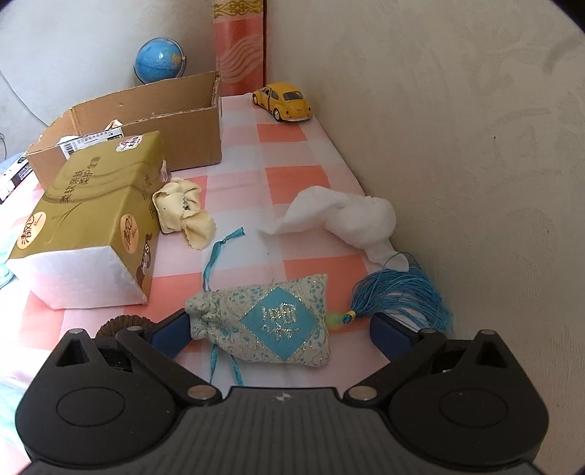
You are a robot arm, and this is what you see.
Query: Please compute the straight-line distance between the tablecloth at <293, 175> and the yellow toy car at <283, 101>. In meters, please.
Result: 0.140 metres
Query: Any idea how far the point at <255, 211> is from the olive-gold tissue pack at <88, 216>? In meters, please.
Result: 0.126 metres
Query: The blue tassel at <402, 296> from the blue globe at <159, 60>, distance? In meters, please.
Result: 1.074 metres
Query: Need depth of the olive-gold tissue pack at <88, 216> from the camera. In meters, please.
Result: 0.127 metres
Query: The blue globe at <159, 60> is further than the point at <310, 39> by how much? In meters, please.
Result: 0.441 metres
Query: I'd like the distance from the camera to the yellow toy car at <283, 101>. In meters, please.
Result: 0.314 metres
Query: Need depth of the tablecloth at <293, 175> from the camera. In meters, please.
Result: 0.247 metres
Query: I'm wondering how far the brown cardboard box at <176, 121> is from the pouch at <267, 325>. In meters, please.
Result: 0.195 metres
